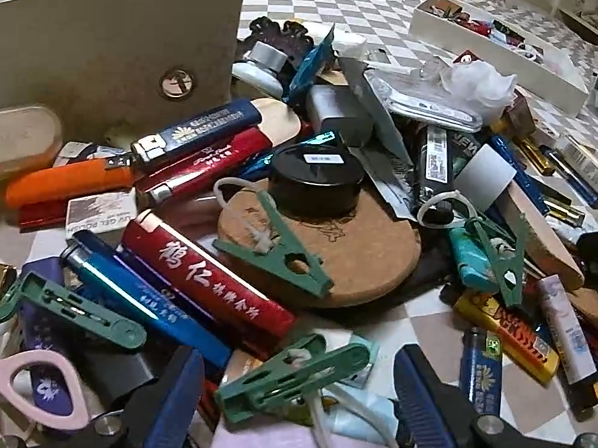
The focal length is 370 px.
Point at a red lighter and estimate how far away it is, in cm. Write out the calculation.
Pixel: (194, 272)
Edge pixels: (192, 299), (219, 262)
Apparent size = sqrt((219 - 192)^2 + (299 - 262)^2) = 46 px
True size ≈ 1.7 cm
Distance from the camera = focal length * true size / apparent size = 370 * 1.7 / 46 = 13.7 cm
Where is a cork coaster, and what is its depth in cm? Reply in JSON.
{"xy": [367, 253], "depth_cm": 16.5}
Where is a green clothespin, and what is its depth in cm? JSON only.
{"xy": [56, 299], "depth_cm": 11.3}
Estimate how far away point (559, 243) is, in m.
0.198
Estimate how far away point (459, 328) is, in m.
0.176
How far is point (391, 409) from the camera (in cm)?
13.7
